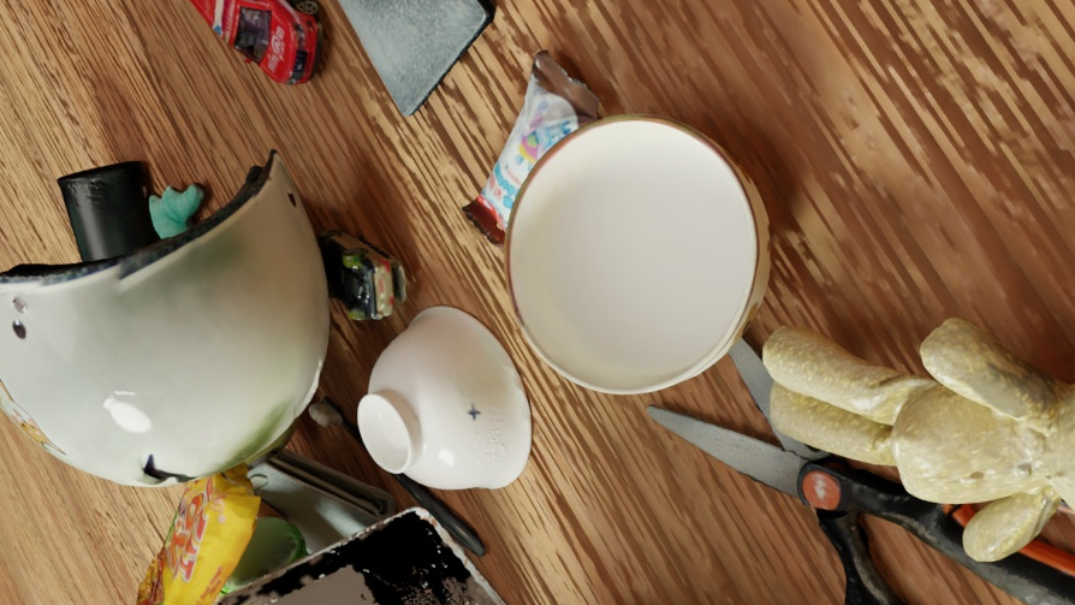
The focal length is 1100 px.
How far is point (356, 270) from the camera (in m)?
0.669
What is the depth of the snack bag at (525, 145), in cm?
54.2
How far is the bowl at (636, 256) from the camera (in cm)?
47.0
